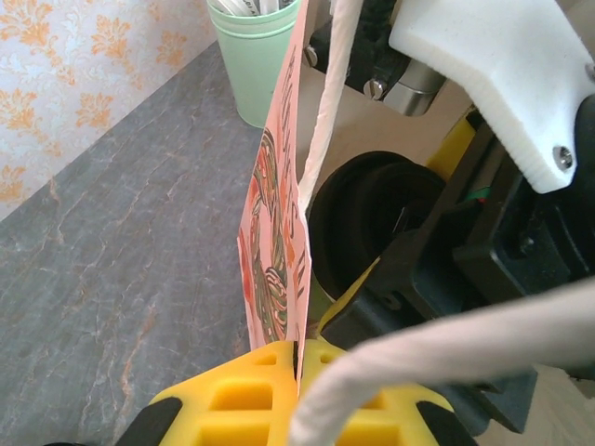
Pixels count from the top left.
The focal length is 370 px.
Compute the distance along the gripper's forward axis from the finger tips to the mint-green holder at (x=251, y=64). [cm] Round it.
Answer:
The forward offset of the mint-green holder at (x=251, y=64) from the gripper's fingertips along the approach axis is 37 cm.
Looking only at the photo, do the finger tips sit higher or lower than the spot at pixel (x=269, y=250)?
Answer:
The finger tips are lower in the photo.
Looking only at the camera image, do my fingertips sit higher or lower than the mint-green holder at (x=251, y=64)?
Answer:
In the camera image, the fingertips appear lower than the mint-green holder at (x=251, y=64).
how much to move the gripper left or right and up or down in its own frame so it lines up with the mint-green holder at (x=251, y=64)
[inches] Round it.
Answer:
Aligning the claw with the mint-green holder at (x=251, y=64) in gripper coordinates takes 2 in to the left and 2 in up.
